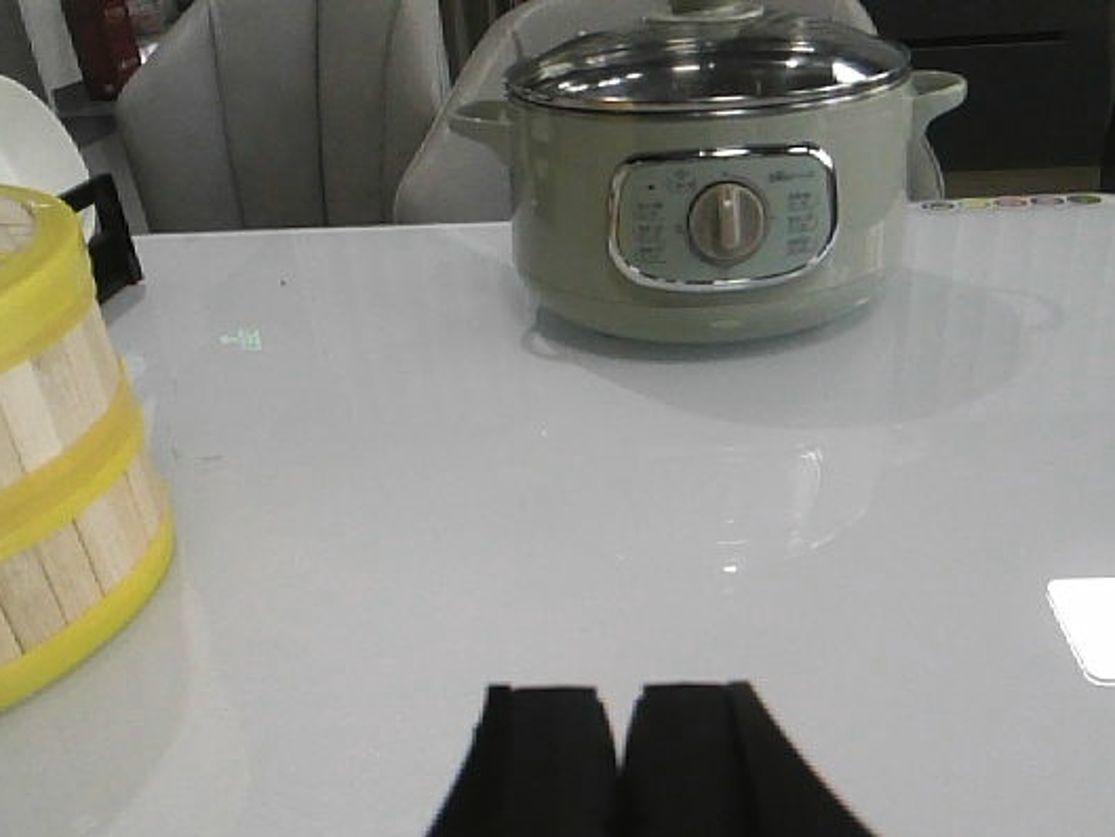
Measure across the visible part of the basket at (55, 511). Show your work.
Real size ≈ 18.1 cm
Opposite edges: (56, 201), (56, 677)
Size in pixels = 677 - 201 = 476 px
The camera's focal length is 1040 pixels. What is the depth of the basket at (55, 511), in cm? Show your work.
Depth = focal length · real size / size in pixels = 1040 · 18.1 / 476 = 39.5 cm
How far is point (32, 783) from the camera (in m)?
0.343
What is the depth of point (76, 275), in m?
0.385
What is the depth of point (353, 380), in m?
0.604
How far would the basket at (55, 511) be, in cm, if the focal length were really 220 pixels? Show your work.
Depth = focal length · real size / size in pixels = 220 · 18.1 / 476 = 8.4 cm
